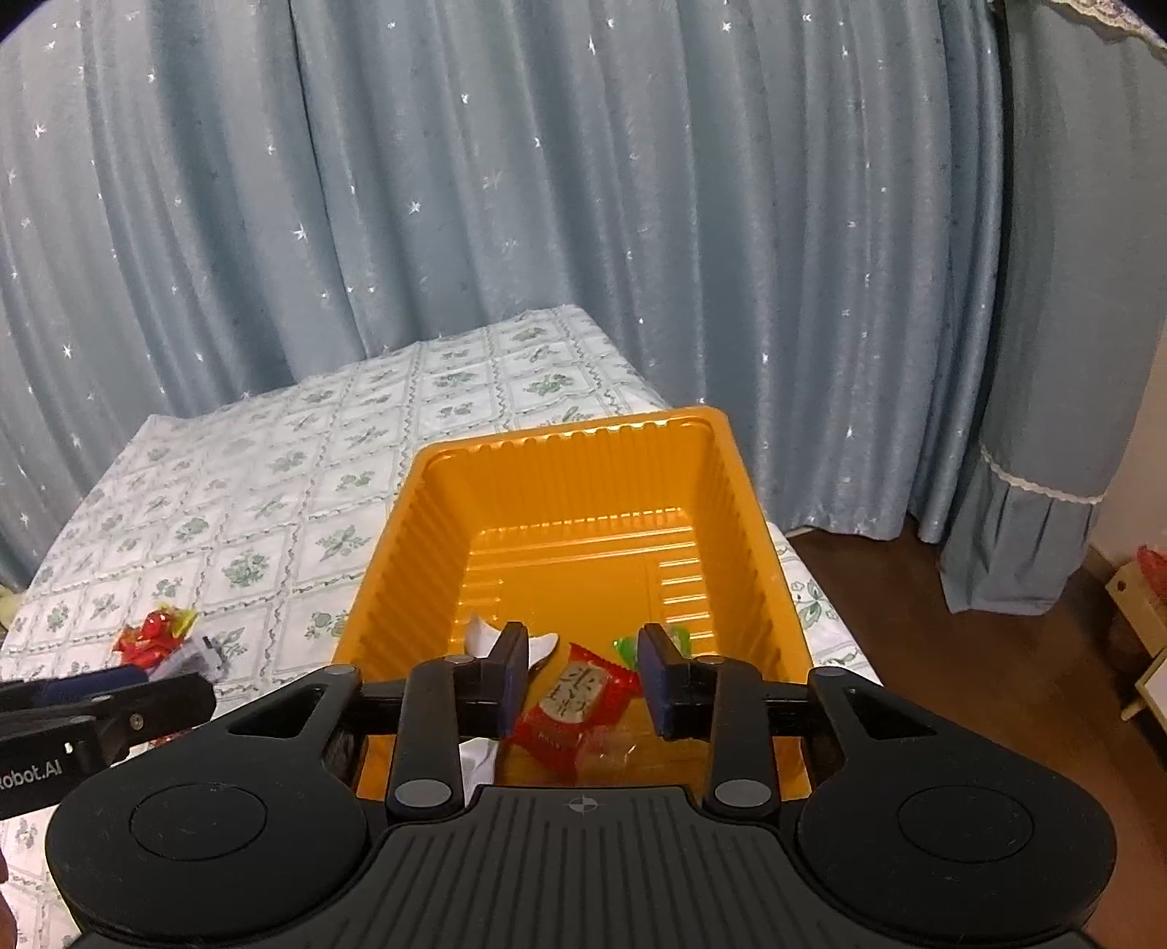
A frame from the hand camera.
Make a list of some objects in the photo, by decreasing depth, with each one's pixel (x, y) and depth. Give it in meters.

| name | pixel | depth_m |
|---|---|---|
| blue curtain | [785, 214] | 0.798 |
| orange plastic bin | [588, 533] | 0.377 |
| red snack packet | [163, 629] | 0.338 |
| green plastic object | [626, 647] | 0.291 |
| red snack packet | [591, 693] | 0.243 |

